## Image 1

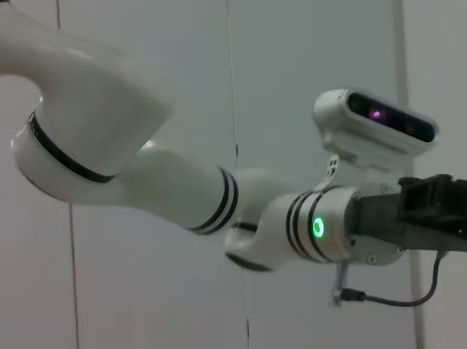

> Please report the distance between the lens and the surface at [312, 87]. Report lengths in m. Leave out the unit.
1.38
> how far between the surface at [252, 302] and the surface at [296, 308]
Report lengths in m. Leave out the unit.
0.08
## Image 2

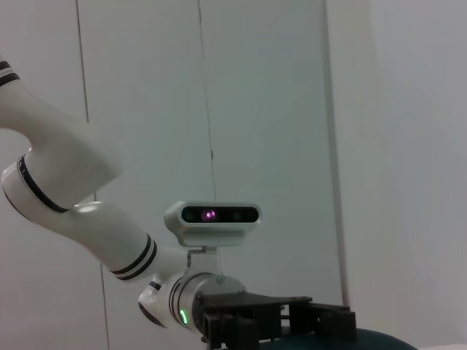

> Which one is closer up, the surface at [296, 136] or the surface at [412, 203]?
surface at [412, 203]
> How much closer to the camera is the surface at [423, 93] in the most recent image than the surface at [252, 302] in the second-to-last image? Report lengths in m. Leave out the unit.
0.49
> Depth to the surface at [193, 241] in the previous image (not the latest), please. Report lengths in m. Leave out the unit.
1.33
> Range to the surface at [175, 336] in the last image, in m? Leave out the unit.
1.33
